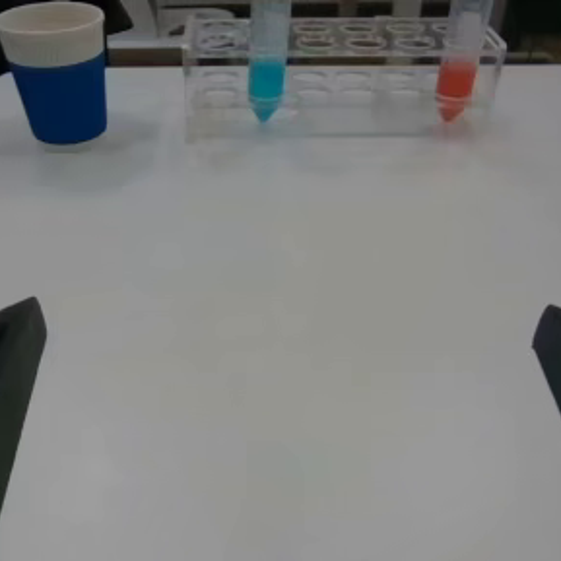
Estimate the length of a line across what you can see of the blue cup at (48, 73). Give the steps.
Actual size ~ 6.3 cm
Edge pixels: (13, 75), (103, 72)
Size in the image = sqrt((103 - 13)**2 + (75 - 72)**2) = 90 px
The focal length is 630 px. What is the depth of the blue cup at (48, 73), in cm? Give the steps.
Depth = focal length * actual size / size in the image = 630 * 6.3 / 90 = 44.1 cm
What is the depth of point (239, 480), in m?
0.27
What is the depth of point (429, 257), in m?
0.39
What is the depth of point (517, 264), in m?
0.38
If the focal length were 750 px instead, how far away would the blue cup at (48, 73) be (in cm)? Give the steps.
Depth = focal length * actual size / size in the image = 750 * 6.3 / 90 = 52.5 cm
